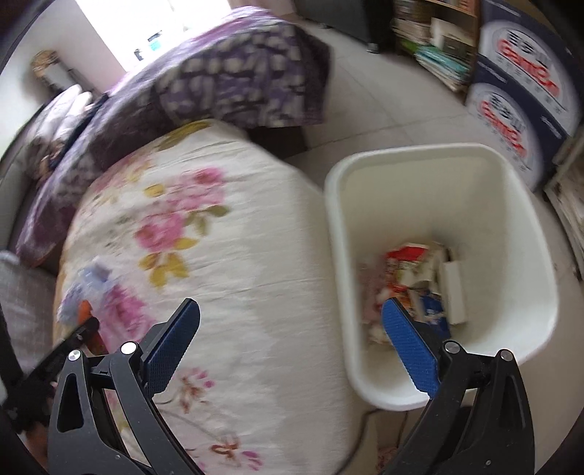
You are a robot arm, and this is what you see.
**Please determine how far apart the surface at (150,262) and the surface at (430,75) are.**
108.2 cm

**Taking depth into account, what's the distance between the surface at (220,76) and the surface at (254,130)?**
17.3 cm

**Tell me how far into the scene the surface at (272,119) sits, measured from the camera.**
35.4 cm

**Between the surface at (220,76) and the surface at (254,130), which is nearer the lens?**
the surface at (220,76)

